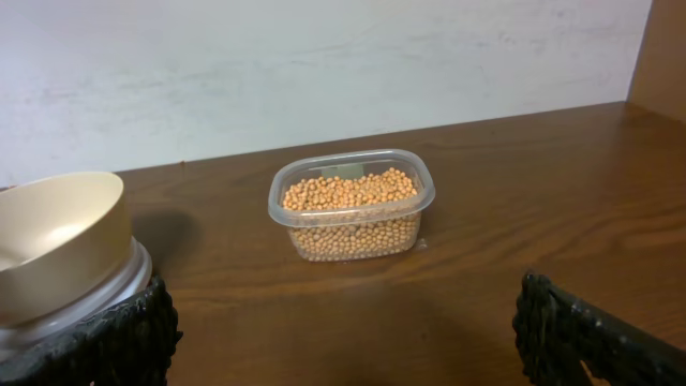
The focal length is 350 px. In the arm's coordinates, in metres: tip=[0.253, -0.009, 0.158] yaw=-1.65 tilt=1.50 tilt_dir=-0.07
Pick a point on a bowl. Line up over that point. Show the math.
Bowl: at (65, 221)
Going straight down, the gripper lands: below the image
Offset right in the image ≈ -0.313 m
Offset up in the image ≈ 0.244 m
Image right, in the arm's axes = (cos(yaw), sin(yaw)) = (cos(-1.65), sin(-1.65)) = (-0.079, -0.997)
Image up, in the arm's axes = (-sin(yaw), cos(yaw)) = (0.997, -0.079)
Move = offset right × image right + offset up × image up = -0.313 × (-0.079, -0.997) + 0.244 × (0.997, -0.079) = (0.268, 0.293) m
Goal = tip + move = (0.253, -0.009) + (0.268, 0.293) = (0.521, 0.284) m
Distance to move = √(0.268² + 0.293²) = 0.397 m
Already lined up (within 0.02 m)? 0.397 ≥ 0.02, so no
